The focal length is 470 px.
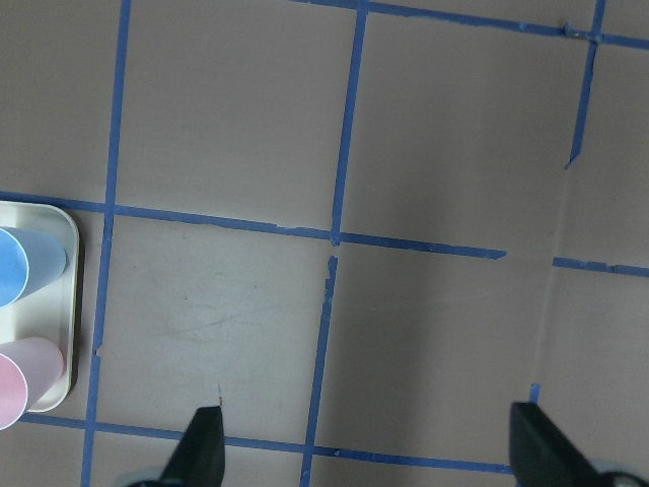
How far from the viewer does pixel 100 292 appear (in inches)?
19.77

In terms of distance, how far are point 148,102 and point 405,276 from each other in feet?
1.067

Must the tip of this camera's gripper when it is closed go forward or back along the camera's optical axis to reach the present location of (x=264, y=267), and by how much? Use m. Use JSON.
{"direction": "forward", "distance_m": 0.342}

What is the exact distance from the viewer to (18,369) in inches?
16.65

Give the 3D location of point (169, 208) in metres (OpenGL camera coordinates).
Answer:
(-0.168, 0.036, -0.496)

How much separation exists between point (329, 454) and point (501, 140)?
15.32 inches

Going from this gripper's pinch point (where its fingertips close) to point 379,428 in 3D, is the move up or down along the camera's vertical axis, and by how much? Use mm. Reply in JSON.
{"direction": "down", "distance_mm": 148}

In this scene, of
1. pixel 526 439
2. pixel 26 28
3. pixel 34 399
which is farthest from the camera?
pixel 26 28

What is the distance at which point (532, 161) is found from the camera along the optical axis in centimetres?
49.8

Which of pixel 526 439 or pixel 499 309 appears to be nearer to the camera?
pixel 526 439

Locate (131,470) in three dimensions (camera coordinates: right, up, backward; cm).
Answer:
(-21.9, -25.2, -51.9)

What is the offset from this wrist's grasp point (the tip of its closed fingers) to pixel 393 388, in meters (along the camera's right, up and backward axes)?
(0.060, -0.101, -0.356)

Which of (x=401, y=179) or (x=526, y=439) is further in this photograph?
(x=401, y=179)

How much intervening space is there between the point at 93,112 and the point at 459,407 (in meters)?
0.503

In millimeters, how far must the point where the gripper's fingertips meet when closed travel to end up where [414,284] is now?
356

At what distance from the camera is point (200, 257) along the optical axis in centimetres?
50.1

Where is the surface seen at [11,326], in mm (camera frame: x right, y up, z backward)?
(-340, -89, -500)

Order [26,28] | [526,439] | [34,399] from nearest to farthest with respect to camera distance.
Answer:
1. [526,439]
2. [34,399]
3. [26,28]

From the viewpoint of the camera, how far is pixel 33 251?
0.431 metres

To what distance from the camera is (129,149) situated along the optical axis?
490 millimetres

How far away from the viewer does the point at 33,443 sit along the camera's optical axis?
0.514 metres

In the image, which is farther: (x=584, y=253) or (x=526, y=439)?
(x=584, y=253)

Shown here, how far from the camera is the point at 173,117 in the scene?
488 millimetres

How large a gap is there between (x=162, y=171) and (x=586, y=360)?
503mm

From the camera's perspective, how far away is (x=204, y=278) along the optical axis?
0.503 metres

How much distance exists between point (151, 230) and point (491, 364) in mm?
395

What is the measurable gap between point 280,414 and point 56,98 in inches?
16.13
